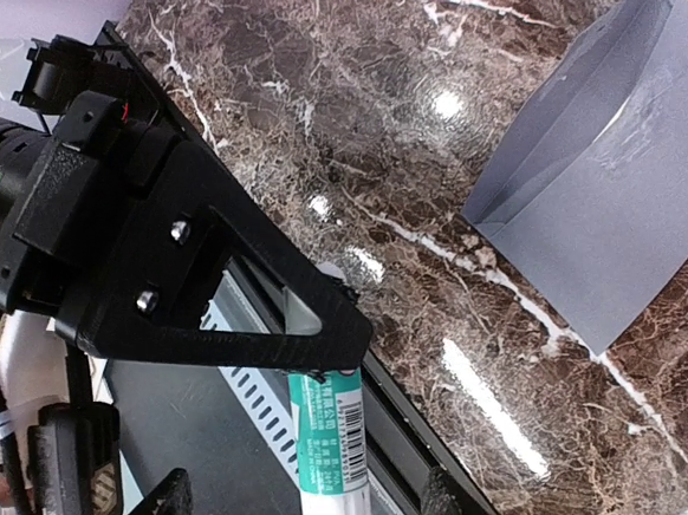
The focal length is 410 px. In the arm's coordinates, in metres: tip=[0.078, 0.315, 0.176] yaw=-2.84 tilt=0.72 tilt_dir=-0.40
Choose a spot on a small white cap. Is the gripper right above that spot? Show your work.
Small white cap: at (338, 514)
Spot straight below the gripper: (355, 454)
Gap right in the image ≈ -0.003 m
Gap up in the image ≈ -0.021 m
Image right, in the arm's axes = (cos(yaw), sin(yaw)) = (cos(-2.84), sin(-2.84)) = (-0.955, -0.297)
Image up, in the arm's axes = (-sin(yaw), cos(yaw)) = (0.297, -0.955)
Move = gap right × image right + gap up × image up = -0.003 × (-0.955, -0.297) + (-0.021) × (0.297, -0.955) = (-0.003, 0.021) m
New position = tip + move = (0.078, 0.315) + (-0.003, 0.021) = (0.075, 0.336) m
Distance to move = √((-0.003)² + 0.021²) = 0.021 m
Lined up (within 0.02 m)? 0.021 ≥ 0.02, so no
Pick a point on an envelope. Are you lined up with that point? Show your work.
Envelope: at (583, 195)
Spot straight below the gripper: (355, 454)
Gap right in the image ≈ 0.076 m
Gap up in the image ≈ 0.100 m
Image right, in the arm's axes = (cos(yaw), sin(yaw)) = (cos(-2.84), sin(-2.84)) = (-0.955, -0.297)
Image up, in the arm's axes = (-sin(yaw), cos(yaw)) = (0.297, -0.955)
Move = gap right × image right + gap up × image up = 0.076 × (-0.955, -0.297) + 0.100 × (0.297, -0.955) = (-0.043, -0.118) m
New position = tip + move = (0.078, 0.315) + (-0.043, -0.118) = (0.035, 0.197) m
Distance to move = √((-0.043)² + (-0.118)²) = 0.126 m
Lined up (within 0.02 m)? 0.126 ≥ 0.02, so no
